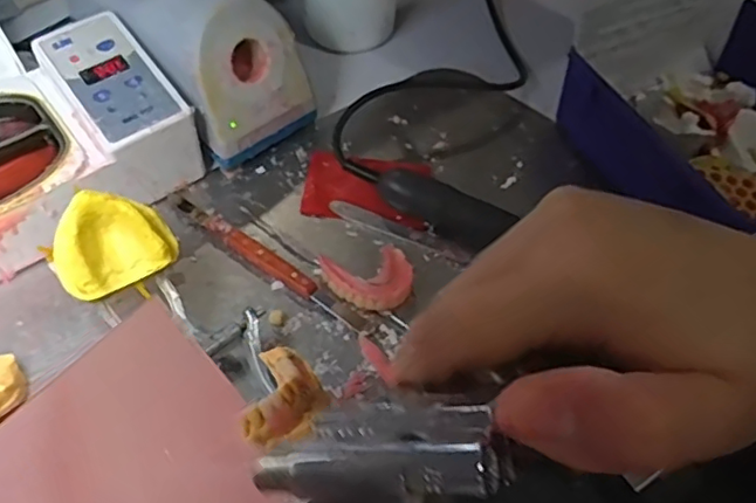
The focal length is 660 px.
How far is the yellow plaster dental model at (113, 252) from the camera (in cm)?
35.1
